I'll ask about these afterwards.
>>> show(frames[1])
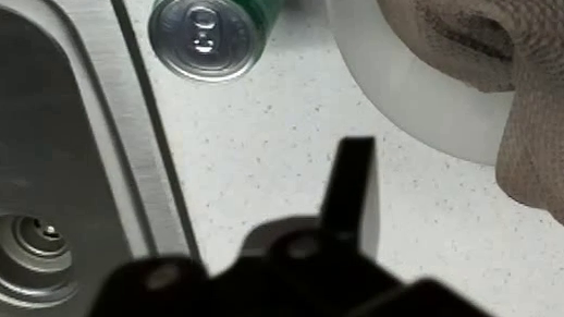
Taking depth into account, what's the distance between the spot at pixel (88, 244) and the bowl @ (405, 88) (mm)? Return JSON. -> {"result_mm": 459}
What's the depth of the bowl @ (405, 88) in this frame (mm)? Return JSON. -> {"result_mm": 428}
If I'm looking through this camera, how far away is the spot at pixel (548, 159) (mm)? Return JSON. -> {"result_mm": 364}
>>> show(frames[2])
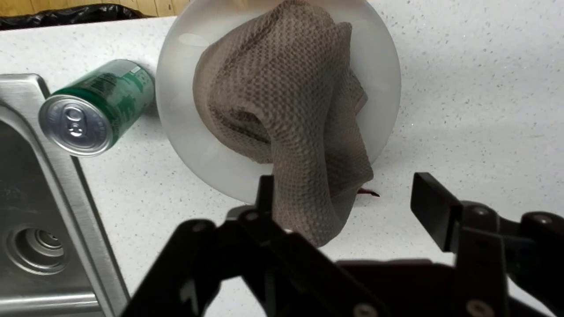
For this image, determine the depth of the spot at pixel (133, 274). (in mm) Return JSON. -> {"result_mm": 449}
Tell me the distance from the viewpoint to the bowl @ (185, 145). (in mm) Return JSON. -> {"result_mm": 281}
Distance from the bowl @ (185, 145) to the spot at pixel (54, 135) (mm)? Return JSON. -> {"result_mm": 99}
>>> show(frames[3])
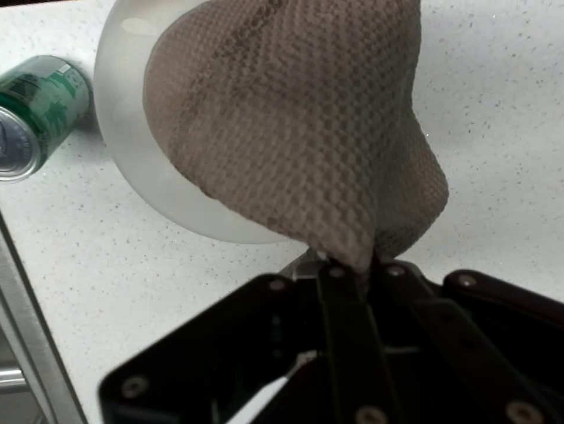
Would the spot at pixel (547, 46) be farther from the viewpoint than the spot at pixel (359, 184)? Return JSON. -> {"result": true}
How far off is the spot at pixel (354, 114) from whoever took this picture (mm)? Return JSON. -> {"result_mm": 135}
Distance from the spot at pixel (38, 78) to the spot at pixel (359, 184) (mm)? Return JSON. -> {"result_mm": 248}
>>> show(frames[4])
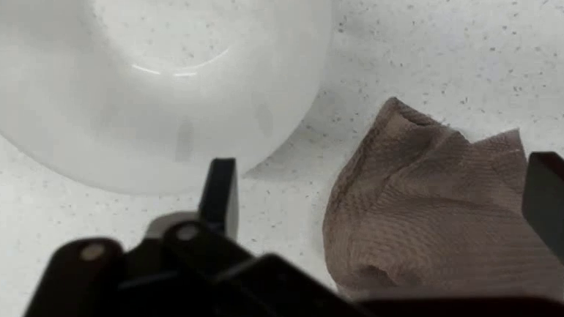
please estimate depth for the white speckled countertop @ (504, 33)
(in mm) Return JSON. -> {"result_mm": 344}
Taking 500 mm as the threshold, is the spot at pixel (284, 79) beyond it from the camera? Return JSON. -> {"result": false}
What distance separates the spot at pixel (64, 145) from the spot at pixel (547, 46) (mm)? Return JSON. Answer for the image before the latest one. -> {"result_mm": 408}
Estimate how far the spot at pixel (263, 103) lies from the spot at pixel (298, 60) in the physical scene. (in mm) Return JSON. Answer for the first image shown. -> {"result_mm": 39}
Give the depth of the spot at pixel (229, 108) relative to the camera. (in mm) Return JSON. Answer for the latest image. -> {"result_mm": 338}
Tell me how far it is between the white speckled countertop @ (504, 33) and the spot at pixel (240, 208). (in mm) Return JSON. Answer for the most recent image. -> {"result_mm": 223}
